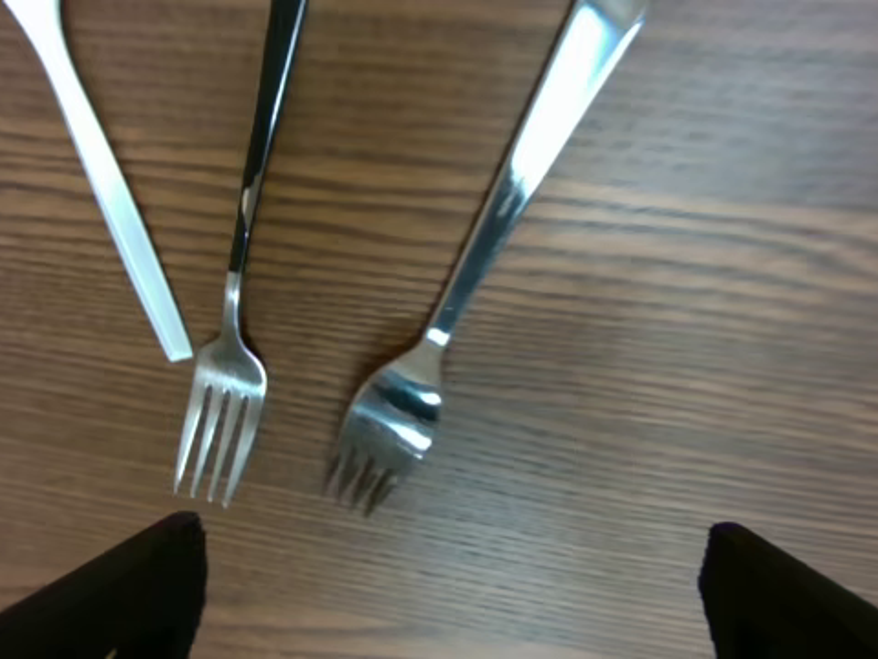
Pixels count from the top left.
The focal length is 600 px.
**Question:** Does the TCP fall short of the silver handle seen at (551,107) after 20 cm along its heading? Answer yes or no.
**Answer:** no

**Question:** Say whether the thin metal utensil seen at (392,418) is less than 20 cm from the pincer tips. Answer yes or no.
**Answer:** yes

**Question:** Find how much the silver handle seen at (551,107) is above or below the end effector axis, per the wrist camera. Answer in cm.
**Answer:** 5.6 cm up

